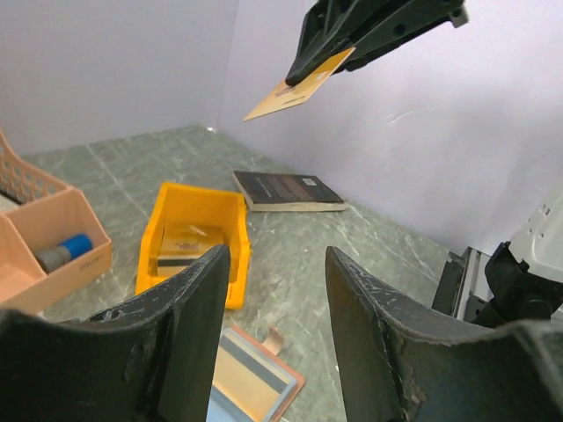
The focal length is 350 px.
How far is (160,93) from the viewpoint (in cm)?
78.4

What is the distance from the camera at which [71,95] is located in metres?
0.62

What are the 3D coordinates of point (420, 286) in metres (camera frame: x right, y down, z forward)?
(0.234, 0.122, 0.572)

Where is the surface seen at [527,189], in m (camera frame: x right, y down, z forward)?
(0.462, -0.044, 0.638)

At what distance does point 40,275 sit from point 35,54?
1.306ft

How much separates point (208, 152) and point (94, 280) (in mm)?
457

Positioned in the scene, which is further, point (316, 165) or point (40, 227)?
point (316, 165)

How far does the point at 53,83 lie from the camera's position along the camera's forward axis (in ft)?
1.93

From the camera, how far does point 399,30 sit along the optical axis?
0.23m

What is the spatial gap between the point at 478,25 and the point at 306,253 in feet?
1.63

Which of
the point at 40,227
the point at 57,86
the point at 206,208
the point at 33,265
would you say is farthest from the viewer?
the point at 57,86

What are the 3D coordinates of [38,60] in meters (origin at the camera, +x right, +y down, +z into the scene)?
(-0.393, -0.248, 0.552)

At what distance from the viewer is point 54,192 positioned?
42.3 cm

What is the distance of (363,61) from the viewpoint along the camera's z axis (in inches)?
11.09

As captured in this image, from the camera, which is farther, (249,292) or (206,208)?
(206,208)

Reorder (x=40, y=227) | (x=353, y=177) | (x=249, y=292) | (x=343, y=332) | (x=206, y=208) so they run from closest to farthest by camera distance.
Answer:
1. (x=343, y=332)
2. (x=40, y=227)
3. (x=249, y=292)
4. (x=206, y=208)
5. (x=353, y=177)

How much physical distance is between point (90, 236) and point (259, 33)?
0.63 meters

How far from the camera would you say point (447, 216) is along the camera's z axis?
73.0cm

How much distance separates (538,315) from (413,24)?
350mm

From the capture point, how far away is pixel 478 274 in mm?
647

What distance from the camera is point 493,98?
0.62 metres

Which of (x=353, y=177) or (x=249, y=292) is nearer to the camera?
(x=249, y=292)

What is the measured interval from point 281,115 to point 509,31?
0.48m
